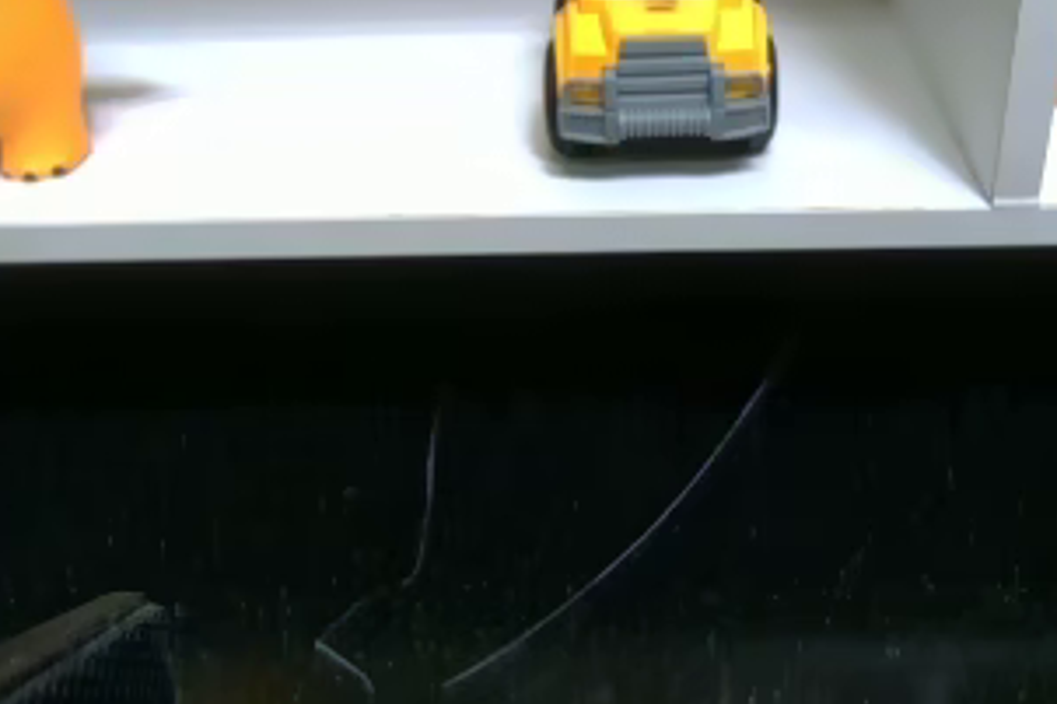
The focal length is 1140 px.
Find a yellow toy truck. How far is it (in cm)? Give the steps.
Pixel: (663, 50)
Edge pixels: (558, 0), (761, 0)
Size in pixels = 761 - 558 = 203 px
Actual size ~ 5.3 cm
Distance = focal length * actual size / size in pixels = 1140 * 5.3 / 203 = 29.8 cm
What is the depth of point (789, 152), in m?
0.320
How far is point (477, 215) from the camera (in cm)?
29.6
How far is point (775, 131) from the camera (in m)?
0.331
